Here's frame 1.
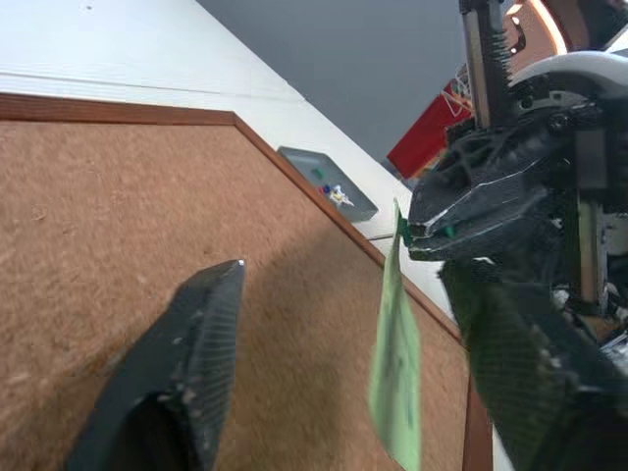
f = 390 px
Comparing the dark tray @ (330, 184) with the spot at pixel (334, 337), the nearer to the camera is the spot at pixel (334, 337).
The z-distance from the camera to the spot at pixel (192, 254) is 182 mm.
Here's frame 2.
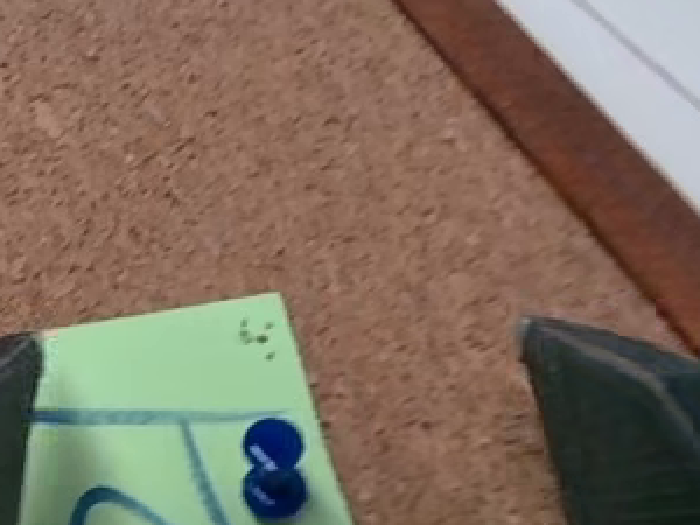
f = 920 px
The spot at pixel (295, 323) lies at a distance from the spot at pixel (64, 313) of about 31 mm.
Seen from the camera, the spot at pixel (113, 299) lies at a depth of 122 mm.
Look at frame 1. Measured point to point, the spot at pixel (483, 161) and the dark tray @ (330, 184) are 277 mm apart.
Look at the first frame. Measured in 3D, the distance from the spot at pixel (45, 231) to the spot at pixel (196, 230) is 68 mm.
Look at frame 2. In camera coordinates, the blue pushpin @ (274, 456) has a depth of 107 mm.
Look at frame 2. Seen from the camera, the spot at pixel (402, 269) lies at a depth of 136 mm.
